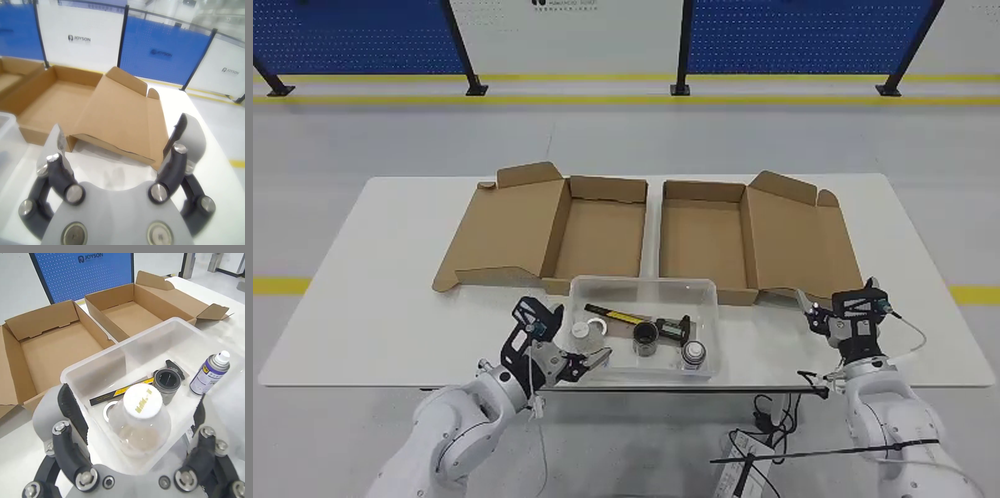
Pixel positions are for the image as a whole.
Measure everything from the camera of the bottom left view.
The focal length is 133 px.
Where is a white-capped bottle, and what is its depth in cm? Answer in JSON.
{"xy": [142, 419], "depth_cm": 9.0}
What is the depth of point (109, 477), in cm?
6.1
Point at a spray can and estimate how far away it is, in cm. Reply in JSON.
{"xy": [209, 373], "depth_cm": 25.1}
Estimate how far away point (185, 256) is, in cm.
297.8
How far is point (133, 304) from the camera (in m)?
0.546
